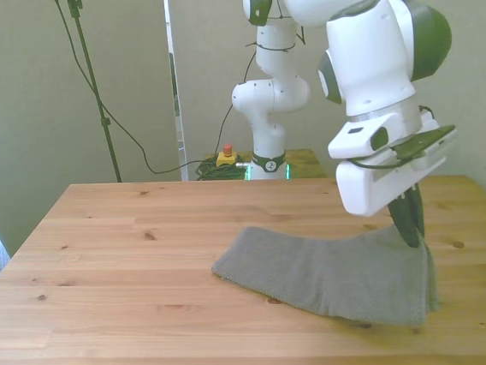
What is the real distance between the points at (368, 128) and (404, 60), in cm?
9.0
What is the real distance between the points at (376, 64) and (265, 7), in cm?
45.1
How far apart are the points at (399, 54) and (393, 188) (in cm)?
16.7
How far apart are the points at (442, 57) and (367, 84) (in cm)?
15.0
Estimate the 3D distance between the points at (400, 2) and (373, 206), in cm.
32.4
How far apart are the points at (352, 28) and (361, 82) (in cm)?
6.3
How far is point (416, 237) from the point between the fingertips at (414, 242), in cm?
2.0
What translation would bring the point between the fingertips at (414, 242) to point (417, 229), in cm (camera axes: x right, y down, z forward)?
-0.3, -2.2, -1.4
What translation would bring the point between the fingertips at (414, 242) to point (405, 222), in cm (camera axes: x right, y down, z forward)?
-2.7, -3.3, -2.3
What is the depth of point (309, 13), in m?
0.627
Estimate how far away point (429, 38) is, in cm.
45.6
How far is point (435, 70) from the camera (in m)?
0.486
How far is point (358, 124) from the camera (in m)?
0.446
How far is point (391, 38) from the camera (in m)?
0.398
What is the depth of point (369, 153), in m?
0.412
